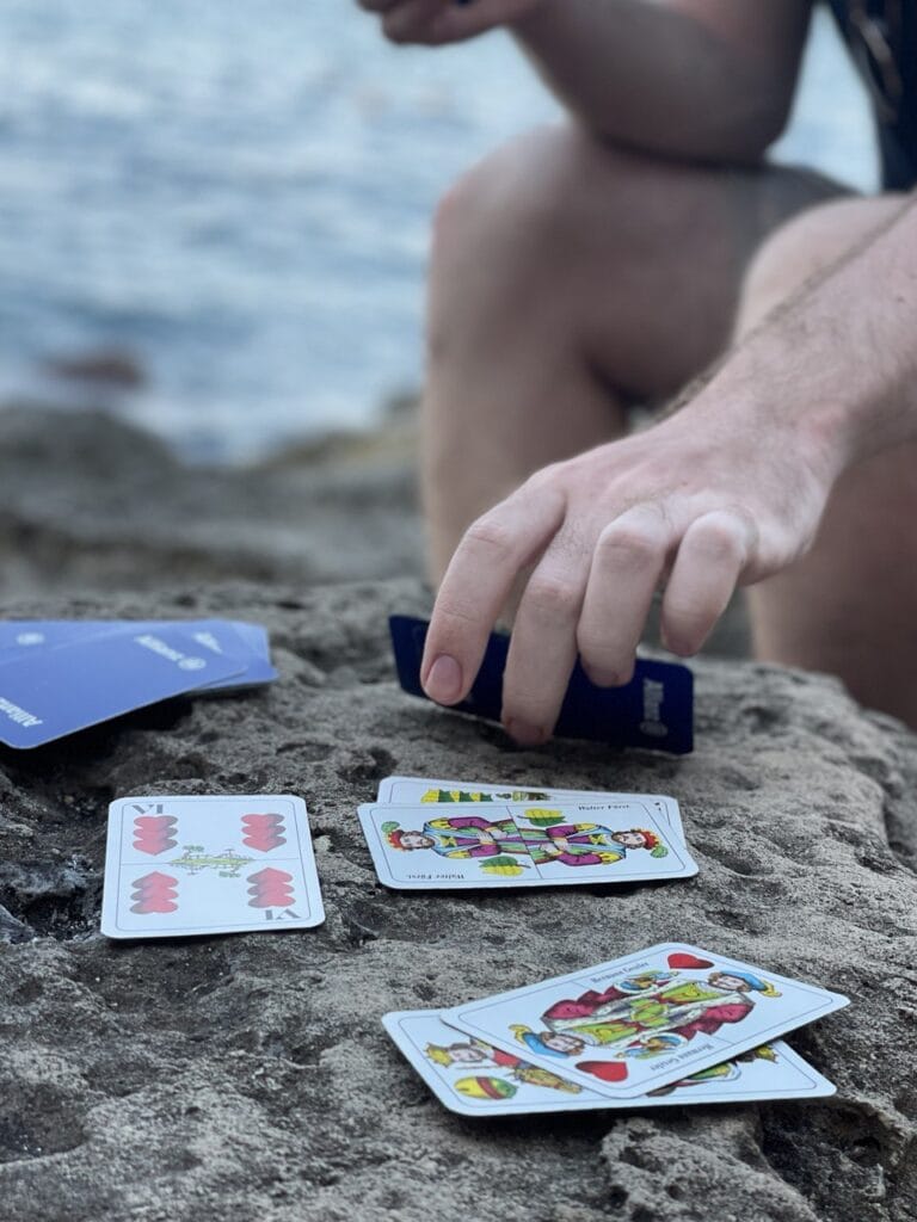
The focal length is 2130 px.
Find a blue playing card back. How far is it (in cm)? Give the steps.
Position in the image: (582, 703)
Endpoints: (397, 656), (693, 722)
Apparent size = sqrt((693 - 397)^2 + (722 - 656)^2) = 303 px
Actual size ≈ 9.6 cm
Distance = focal length * actual size / apparent size = 2130 * 9.6 / 303 = 67.5 cm
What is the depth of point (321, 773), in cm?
64.5
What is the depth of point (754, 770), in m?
0.681
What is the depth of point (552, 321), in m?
0.970
